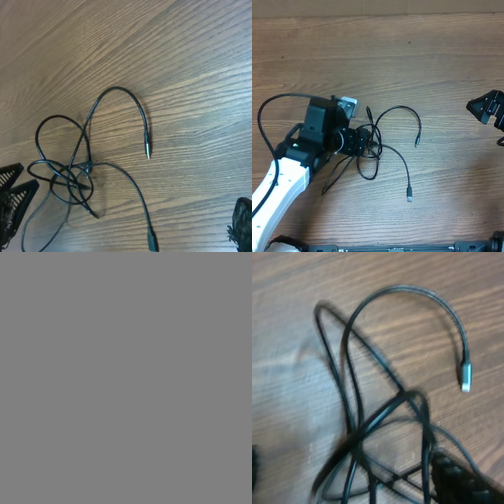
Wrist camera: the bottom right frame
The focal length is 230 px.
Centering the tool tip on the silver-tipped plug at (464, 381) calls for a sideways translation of 12 cm to the right.
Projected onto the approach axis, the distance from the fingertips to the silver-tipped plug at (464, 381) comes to 15 cm.
